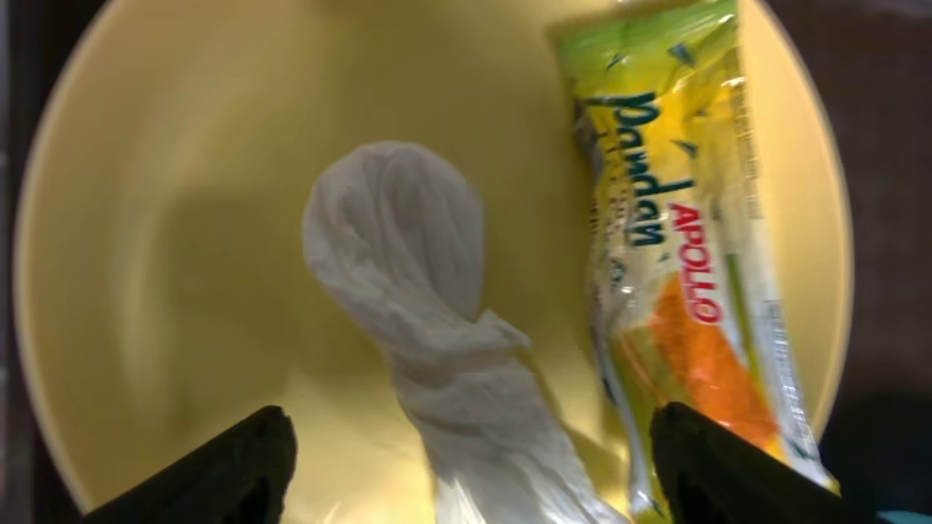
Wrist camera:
So in this frame, is the gripper off to the right or the left of the yellow-green snack wrapper?
a) right b) left
b
Measured from the camera's view, what's the offset of the yellow-green snack wrapper seen at (688, 315) from the round yellow plate seen at (222, 93) in left/right, up/down and forward/back?
a) left by 10.8cm; up by 4.9cm; forward by 2.4cm b) right by 10.8cm; down by 4.9cm; forward by 2.4cm c) left by 10.8cm; down by 4.9cm; forward by 2.4cm d) right by 10.8cm; up by 4.9cm; forward by 2.4cm
b
